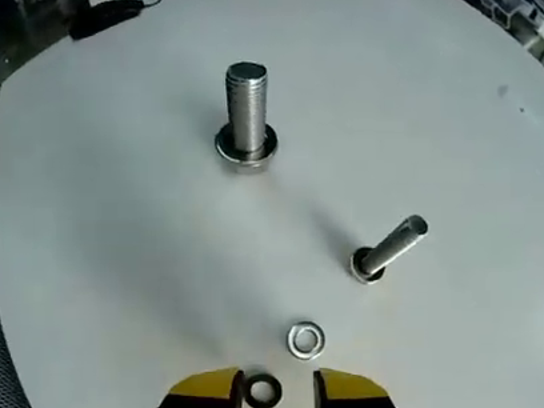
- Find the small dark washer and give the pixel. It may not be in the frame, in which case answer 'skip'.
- [263, 391]
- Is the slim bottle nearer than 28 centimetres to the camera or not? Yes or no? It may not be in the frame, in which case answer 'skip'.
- skip
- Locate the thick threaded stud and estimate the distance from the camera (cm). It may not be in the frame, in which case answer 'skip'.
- [248, 114], 13 centimetres
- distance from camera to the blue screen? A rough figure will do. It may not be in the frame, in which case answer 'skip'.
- skip
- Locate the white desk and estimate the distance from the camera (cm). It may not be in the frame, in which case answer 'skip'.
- [112, 260], 14 centimetres
